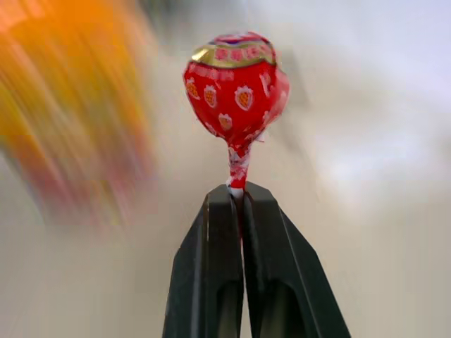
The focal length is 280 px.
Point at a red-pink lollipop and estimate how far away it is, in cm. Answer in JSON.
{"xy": [235, 84], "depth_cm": 7.4}
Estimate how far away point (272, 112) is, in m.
0.08
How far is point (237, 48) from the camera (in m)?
0.08
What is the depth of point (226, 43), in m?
0.08
